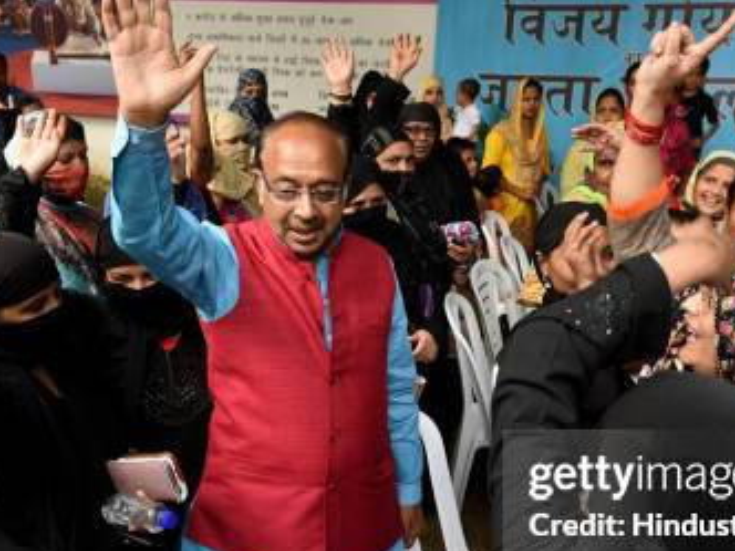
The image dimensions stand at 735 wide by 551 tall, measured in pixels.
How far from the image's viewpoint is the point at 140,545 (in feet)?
6.50

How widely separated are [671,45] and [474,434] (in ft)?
5.97

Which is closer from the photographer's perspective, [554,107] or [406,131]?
[406,131]

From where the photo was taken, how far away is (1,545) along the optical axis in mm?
1340

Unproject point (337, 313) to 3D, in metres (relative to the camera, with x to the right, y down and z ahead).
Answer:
(-0.06, 0.08, 1.79)

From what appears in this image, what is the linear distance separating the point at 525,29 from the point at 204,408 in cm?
621

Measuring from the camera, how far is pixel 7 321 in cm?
176

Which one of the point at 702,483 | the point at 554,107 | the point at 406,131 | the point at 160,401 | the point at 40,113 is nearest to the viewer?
the point at 702,483

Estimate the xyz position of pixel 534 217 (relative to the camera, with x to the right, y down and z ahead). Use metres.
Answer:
(1.22, -0.41, 6.06)

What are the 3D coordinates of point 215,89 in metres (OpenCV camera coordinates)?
(-1.65, -2.00, 9.22)

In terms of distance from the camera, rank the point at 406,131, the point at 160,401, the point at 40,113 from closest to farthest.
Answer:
the point at 160,401
the point at 40,113
the point at 406,131

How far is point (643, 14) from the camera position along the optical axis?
7141mm

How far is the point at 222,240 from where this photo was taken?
68.7 inches

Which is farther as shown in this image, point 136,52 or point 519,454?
point 136,52

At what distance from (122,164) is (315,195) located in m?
0.40

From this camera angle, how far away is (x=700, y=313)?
1.71 meters

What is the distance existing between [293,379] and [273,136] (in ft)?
1.70

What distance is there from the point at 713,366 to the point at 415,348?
1.28 m

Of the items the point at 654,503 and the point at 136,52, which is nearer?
the point at 654,503

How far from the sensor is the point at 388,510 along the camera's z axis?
1899 mm

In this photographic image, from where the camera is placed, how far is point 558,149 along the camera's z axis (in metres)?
7.72

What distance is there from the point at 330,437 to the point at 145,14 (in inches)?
36.0

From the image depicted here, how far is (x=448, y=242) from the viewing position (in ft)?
12.3
